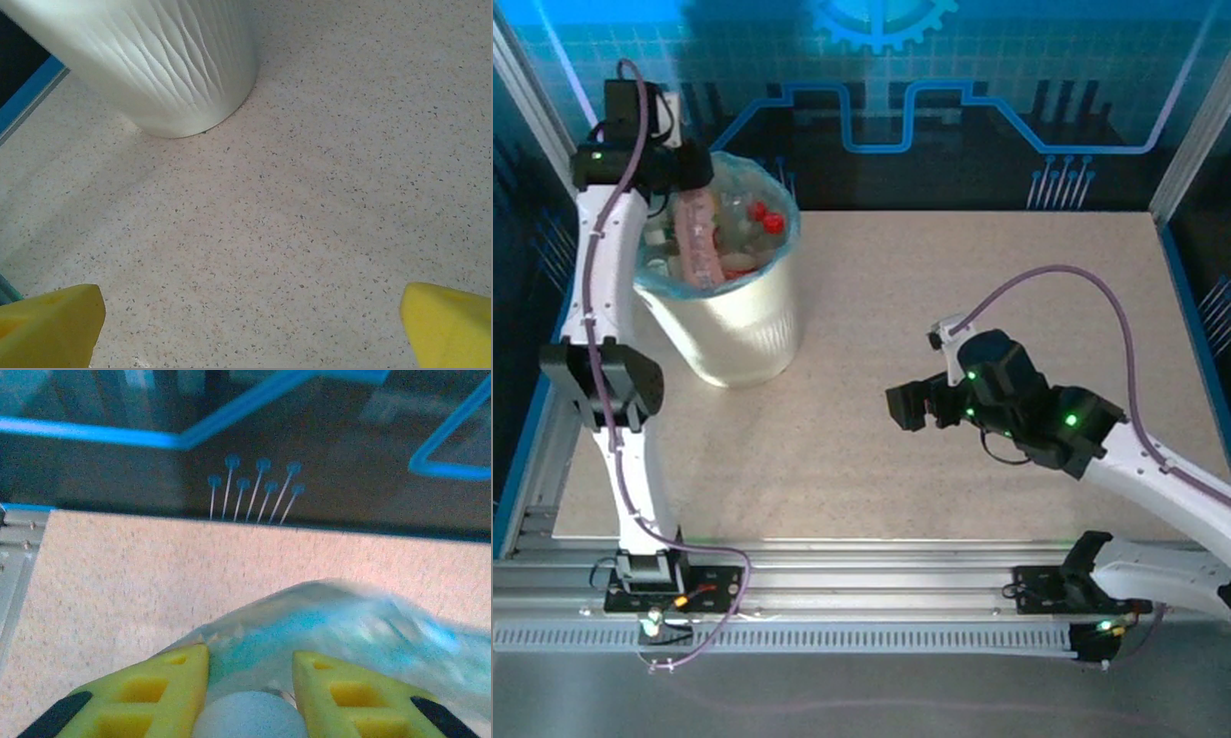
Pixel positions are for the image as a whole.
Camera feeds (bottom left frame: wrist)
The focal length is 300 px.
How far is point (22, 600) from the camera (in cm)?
38.6
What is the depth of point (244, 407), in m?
0.28
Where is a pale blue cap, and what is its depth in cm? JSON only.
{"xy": [249, 716], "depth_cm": 7.3}
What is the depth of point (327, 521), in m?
0.48
